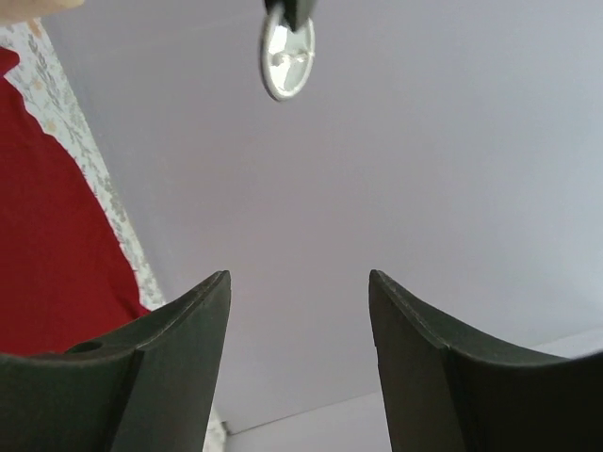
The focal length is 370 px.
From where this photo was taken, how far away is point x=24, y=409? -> ~1.7in
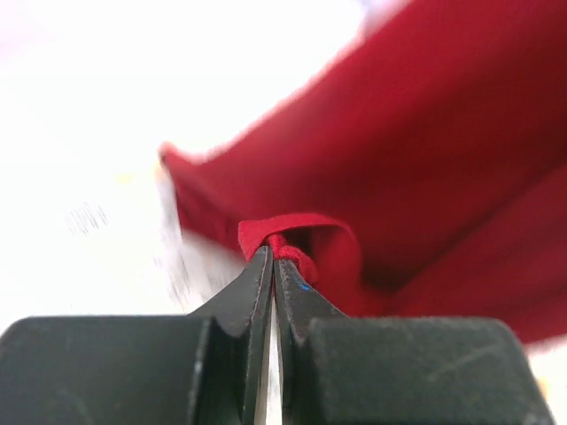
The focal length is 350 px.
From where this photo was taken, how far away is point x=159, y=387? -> ~1.2in
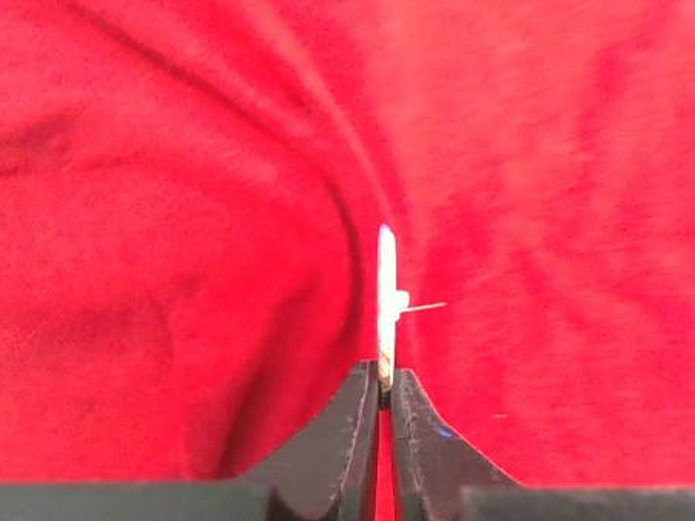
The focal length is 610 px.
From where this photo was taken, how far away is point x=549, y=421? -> ~7.8in
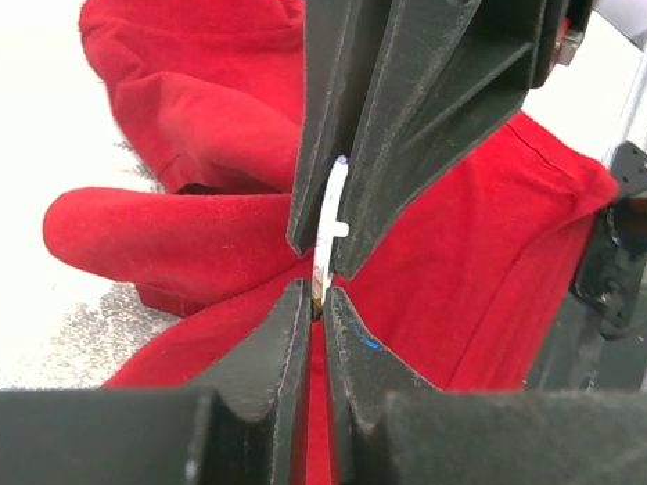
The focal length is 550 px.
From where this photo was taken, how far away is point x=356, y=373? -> ~3.4in
